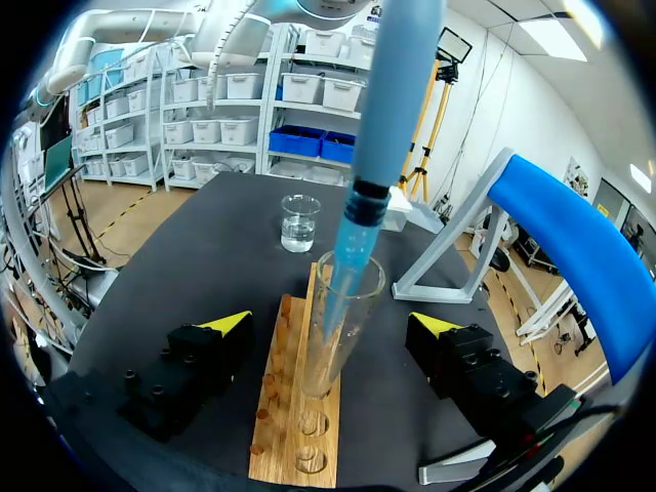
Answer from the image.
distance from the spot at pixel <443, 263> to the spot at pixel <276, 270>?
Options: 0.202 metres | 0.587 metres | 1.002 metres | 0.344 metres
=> 0.344 metres
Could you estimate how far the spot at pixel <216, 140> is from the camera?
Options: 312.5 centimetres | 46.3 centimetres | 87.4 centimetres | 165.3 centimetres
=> 165.3 centimetres
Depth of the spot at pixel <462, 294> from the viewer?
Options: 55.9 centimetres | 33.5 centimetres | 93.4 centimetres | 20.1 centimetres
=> 33.5 centimetres
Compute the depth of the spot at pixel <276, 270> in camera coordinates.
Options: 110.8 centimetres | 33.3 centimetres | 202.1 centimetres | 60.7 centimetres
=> 33.3 centimetres
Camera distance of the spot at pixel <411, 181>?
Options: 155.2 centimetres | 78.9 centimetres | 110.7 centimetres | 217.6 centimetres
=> 217.6 centimetres
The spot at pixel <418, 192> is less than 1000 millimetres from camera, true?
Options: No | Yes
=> No
